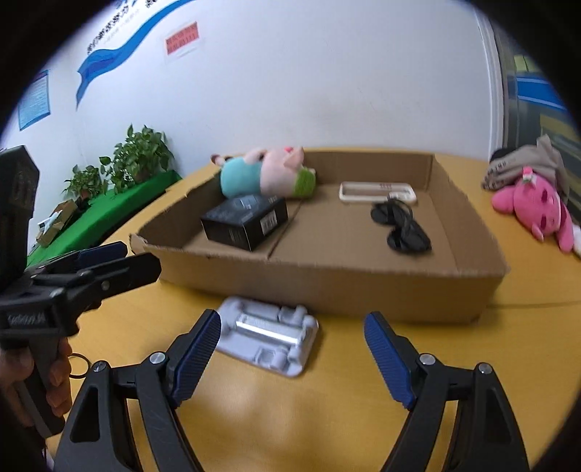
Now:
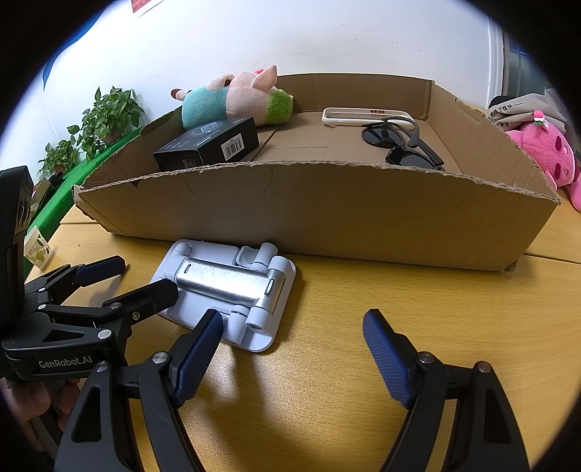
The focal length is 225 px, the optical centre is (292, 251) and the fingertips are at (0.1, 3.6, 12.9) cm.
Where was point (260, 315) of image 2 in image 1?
[296, 352]
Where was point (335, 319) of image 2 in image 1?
[348, 357]
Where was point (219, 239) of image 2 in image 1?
[263, 298]
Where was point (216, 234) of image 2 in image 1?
[261, 295]
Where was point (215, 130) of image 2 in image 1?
[255, 207]
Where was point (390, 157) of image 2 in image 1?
[392, 237]
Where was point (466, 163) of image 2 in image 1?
[452, 236]
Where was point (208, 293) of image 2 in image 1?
[260, 337]
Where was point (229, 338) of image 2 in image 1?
[274, 367]
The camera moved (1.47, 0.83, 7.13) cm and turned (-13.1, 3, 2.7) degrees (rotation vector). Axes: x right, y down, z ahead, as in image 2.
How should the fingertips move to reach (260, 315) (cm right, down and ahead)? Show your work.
Match in image 1: (296, 352)
Lens distortion: too large to triangulate
Estimated depth ≈ 10.9 cm
Right of the camera = (x − centre x) × depth ÷ focal length = (260 − 292) × 10.9 ÷ 225 = -1.6 cm
Down from the camera = (y − centre y) × depth ÷ focal length = (315 − 251) × 10.9 ÷ 225 = 3.1 cm
From the fingertips = (right, down, depth) − fingertips = (-1.6, 3.1, 10.9) − (0.1, 3.6, 12.9) = (-1.7, -0.5, -2.0) cm
Between the fingers? yes
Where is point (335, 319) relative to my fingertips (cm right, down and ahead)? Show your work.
Match in image 1: (348, 357)
Lens distortion: too large to triangulate
Estimated depth ≈ 12.4 cm
Right of the camera ≈ 2.5 cm
Down from the camera ≈ 3.9 cm
From the fingertips = (right, down, depth) − fingertips = (2.5, 3.9, 12.4) − (0.1, 3.6, 12.9) = (2.4, 0.3, -0.5) cm
Between the fingers? maybe
